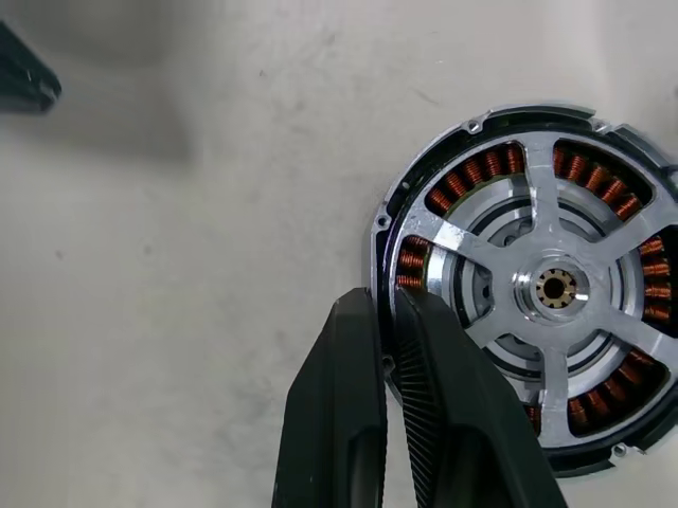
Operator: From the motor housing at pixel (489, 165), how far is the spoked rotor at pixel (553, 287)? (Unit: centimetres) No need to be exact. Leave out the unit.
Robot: 3
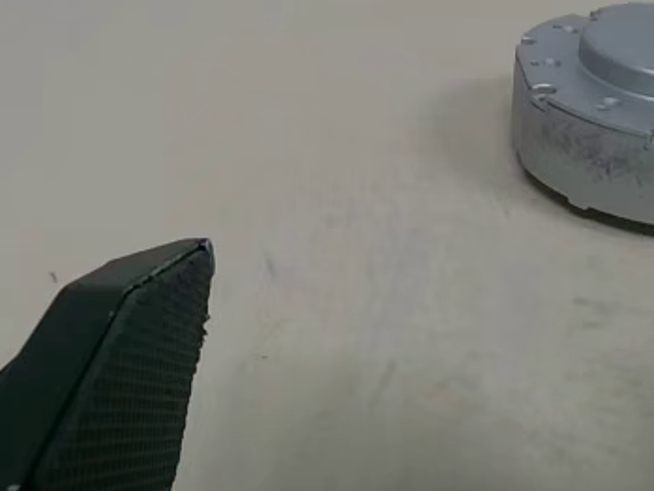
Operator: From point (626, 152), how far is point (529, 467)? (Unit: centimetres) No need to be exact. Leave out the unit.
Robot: 8
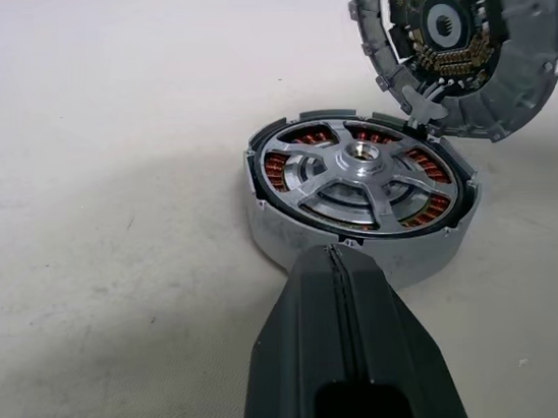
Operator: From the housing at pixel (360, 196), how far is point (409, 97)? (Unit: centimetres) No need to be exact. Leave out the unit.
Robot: 5
